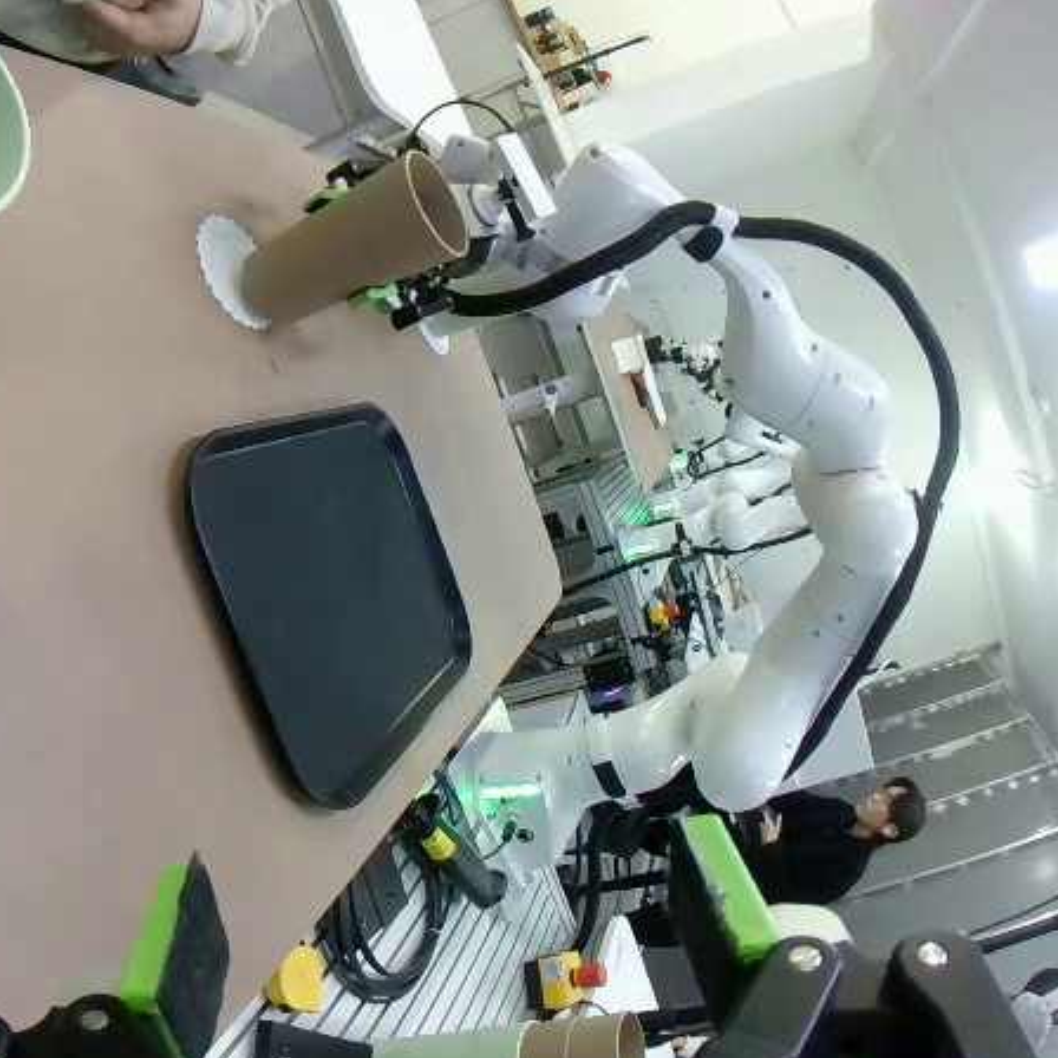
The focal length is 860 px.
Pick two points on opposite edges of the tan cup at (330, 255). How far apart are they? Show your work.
Physical size ≈ 17.6 cm
Edges: (245, 299), (452, 195)
Apparent size = √((452 - 245)² + (299 - 195)²) = 232 px
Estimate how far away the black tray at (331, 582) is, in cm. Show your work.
Physical size ≈ 26.4 cm
Edges: (272, 424), (396, 755)
Apparent size = √((396 - 272)² + (755 - 424)²) = 353 px
Distance from the camera = focal length · physical size / apparent size = 860 · 26.4 / 353 = 64.3 cm
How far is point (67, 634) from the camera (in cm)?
39.0
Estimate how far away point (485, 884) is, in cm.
93.7
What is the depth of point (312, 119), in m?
1.531
